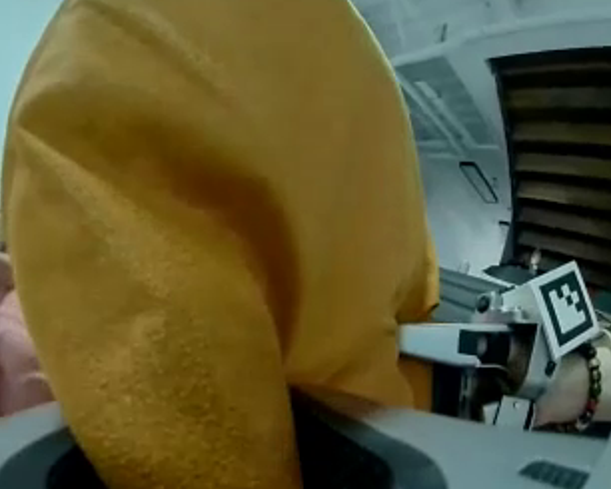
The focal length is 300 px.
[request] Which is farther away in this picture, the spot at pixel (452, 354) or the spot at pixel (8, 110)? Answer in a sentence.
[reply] My answer is the spot at pixel (8, 110).
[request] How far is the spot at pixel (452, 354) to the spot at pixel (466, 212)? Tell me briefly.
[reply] About 4.79 m apart.
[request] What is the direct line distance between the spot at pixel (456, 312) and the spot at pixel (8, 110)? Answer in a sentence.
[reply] It comes to 2.93 m.
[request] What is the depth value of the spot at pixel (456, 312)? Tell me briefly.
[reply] Looks like 1.70 m.
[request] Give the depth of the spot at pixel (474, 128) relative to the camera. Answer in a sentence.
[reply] The camera is 3.10 m from the spot at pixel (474, 128).
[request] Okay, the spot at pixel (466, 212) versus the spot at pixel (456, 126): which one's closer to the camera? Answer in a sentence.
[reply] The closer one is the spot at pixel (456, 126).
